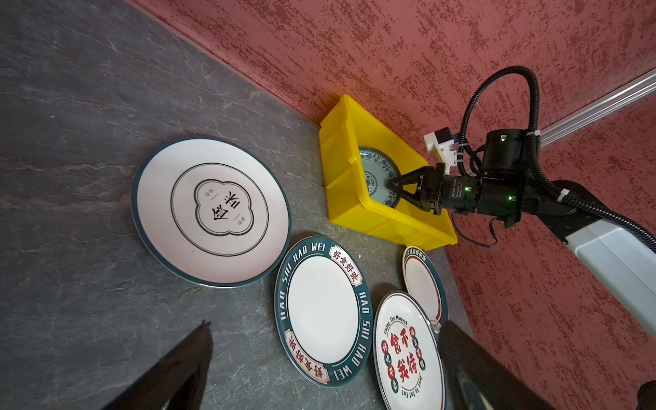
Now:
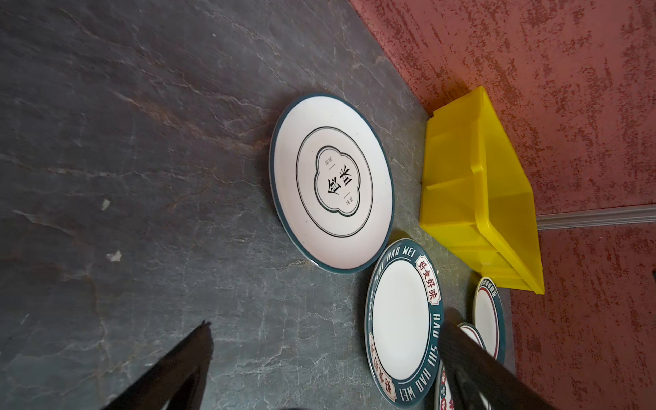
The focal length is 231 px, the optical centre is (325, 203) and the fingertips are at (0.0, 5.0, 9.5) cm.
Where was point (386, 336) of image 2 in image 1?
[310, 328]
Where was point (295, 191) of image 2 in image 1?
[174, 228]
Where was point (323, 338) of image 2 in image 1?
[237, 351]
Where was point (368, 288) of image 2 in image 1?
[274, 291]
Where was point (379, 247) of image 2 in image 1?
[280, 252]
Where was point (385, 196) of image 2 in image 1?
[280, 206]
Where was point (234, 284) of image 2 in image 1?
[117, 331]
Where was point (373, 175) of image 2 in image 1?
[264, 191]
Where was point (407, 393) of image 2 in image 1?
[343, 372]
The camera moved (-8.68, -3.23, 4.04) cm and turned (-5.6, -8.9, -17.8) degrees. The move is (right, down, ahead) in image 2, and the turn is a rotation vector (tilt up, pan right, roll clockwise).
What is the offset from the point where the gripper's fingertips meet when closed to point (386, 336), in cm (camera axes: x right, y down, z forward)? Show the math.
In image 1: (310, 328)
Lens distortion: small
Without the rotation = (310, 328) rotated by (5.6, 8.9, 17.8) degrees = (313, 295)
Shift in x = 313 - 386 = -73 px
Pixels from centre = 313 - 325 = -12 px
Depth = (focal length × move right - pixels from centre × move ahead) / shift = (231 × (-8.68) - (-12) × 4.04) / (-73) = (-2005.08 - (-48.48)) / (-73) = -1956.6 / (-73) = 26.8 cm
Right of the camera ≈ 7.1 cm
Down from the camera ≈ 14.5 cm
From the fingertips = (right, down, depth) - fingertips = (7.1, 14.5, 26.8) - (0.0, 5.0, 9.5) = (7.1, 9.5, 17.3) cm
Would closing now pinch that exact spot? no
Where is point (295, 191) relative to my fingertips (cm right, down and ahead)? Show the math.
In image 1: (174, 228)
Lens distortion: small
Without the rotation = (174, 228) rotated by (5.6, 8.9, 17.8) degrees = (223, 166)
Shift in x = 223 - 295 = -72 px
Pixels from centre = 223 - 325 = -102 px
Depth = (focal length × move right - pixels from centre × move ahead) / shift = (231 × (-8.68) - (-102) × 4.04) / (-72) = (-2005.08 - (-412.08)) / (-72) = -1593 / (-72) = 22.1 cm
Right of the camera = (x - centre x) × depth / focal length = (295 - 325) × 22.1 / 231 = -2.9 cm
Down from the camera = (y - centre y) × depth / focal length = (191 - 203) × 22.1 / 231 = -1.1 cm
From the fingertips = (right, down, depth) - fingertips = (-2.9, -1.1, 22.1) - (0.0, 5.0, 9.5) = (-2.9, -6.1, 12.6) cm
Would closing now pinch that exact spot? no
